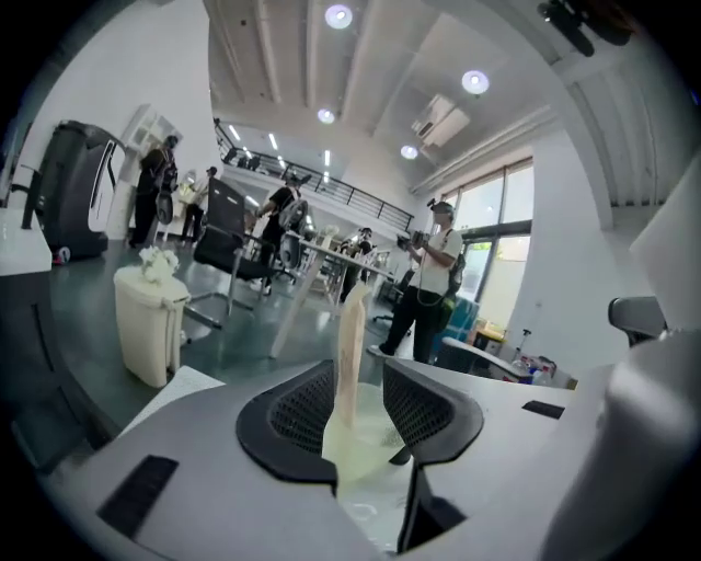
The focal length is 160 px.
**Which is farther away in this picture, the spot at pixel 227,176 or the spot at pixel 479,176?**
the spot at pixel 227,176

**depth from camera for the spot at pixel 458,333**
1.88 m

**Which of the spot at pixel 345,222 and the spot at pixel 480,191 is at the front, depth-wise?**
the spot at pixel 480,191

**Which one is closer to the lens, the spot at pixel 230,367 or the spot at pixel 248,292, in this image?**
the spot at pixel 230,367

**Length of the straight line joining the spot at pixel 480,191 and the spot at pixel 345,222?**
4.23 m

